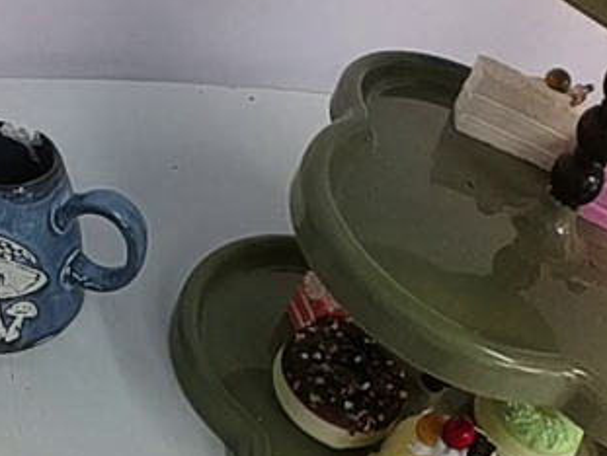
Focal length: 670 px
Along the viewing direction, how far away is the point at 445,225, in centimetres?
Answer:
Around 25.2 cm.
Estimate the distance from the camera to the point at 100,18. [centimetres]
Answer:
Around 49.9 cm.
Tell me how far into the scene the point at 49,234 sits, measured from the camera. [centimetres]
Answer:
Around 27.8 cm.
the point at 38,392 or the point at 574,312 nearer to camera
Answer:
The point at 574,312.
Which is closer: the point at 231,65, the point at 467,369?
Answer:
The point at 467,369.
